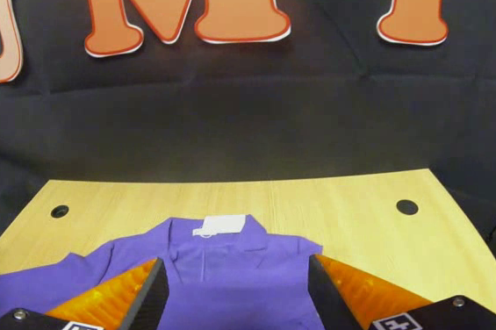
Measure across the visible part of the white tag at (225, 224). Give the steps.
Actual size ≈ 9.1 cm
Edges: (199, 227), (245, 223)
Apparent size = √((245 − 199)² + (227 − 223)²) = 46 px
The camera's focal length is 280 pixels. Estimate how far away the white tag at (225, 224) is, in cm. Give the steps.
Depth = focal length × actual size / apparent size = 280 × 9.1 / 46 = 55.4 cm
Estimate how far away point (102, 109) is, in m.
0.542
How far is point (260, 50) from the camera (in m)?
0.439
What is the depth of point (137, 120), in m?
0.560
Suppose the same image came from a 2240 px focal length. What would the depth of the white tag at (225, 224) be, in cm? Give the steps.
Depth = focal length × actual size / apparent size = 2240 × 9.1 / 46 = 443.1 cm
